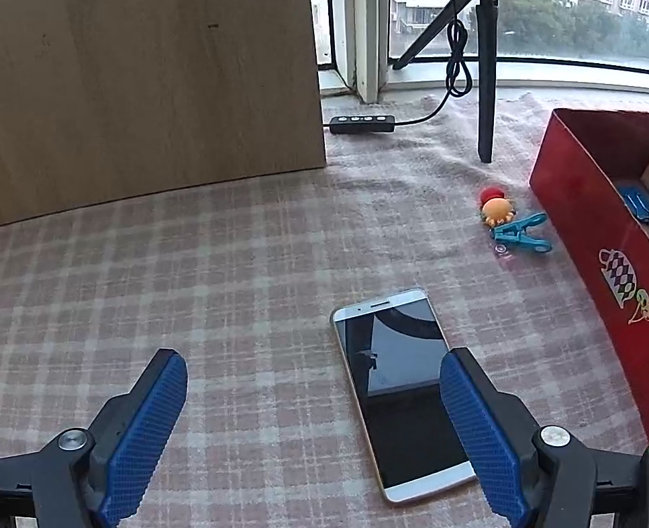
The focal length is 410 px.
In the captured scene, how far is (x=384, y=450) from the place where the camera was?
23.0cm

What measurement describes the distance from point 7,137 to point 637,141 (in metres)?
0.659

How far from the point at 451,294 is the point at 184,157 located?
0.887 feet

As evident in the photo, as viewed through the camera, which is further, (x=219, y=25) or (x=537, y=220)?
(x=537, y=220)

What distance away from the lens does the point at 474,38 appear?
18.44 inches

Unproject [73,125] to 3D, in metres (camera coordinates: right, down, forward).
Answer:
(-0.240, -0.130, 0.325)

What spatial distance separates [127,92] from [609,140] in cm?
46.5

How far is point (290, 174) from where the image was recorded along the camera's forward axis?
39.4 cm

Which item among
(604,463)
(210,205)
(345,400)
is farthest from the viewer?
(210,205)

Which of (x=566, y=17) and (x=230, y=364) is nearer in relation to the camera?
(x=230, y=364)

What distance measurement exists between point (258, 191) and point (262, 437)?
0.228m

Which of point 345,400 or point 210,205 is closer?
point 345,400

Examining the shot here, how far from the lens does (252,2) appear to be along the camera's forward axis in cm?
28.4

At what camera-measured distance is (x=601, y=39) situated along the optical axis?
469mm

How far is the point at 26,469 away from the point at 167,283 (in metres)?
0.271

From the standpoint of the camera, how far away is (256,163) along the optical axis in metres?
0.384

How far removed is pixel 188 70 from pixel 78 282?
8.43 inches

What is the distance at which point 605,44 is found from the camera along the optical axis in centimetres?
47.4

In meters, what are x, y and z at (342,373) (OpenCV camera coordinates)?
(0.012, 0.074, 0.272)

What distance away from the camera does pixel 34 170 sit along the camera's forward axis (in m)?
0.345

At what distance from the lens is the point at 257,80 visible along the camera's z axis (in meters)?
0.331

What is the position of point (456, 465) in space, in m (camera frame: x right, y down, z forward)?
(0.080, 0.123, 0.220)

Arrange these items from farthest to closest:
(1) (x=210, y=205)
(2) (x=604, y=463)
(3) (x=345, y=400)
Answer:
(1) (x=210, y=205) → (3) (x=345, y=400) → (2) (x=604, y=463)
